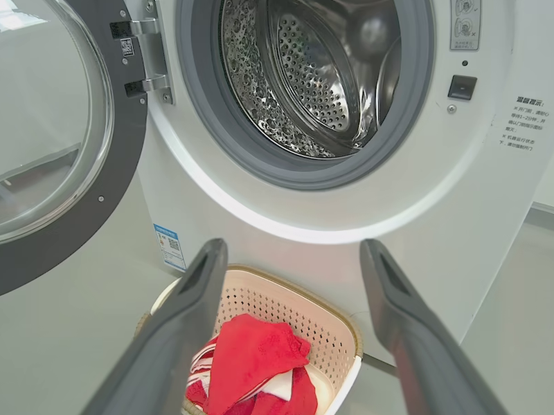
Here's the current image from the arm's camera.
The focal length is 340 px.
Question: Which lies at the greater depth: pixel x=132, y=238 or pixel x=552, y=92?
Answer: The more distant is pixel x=132, y=238.

Question: How far does the camera sit from pixel x=345, y=120? Round it.
Answer: Approximately 73 centimetres.

Question: How far is pixel x=144, y=238 beyond pixel x=57, y=34 as seen from the camera? Round it.
Answer: By about 48 centimetres.

Question: How far is pixel x=358, y=299 from where the picture was taken? Round it.
Answer: The camera is 48 centimetres from pixel x=358, y=299.

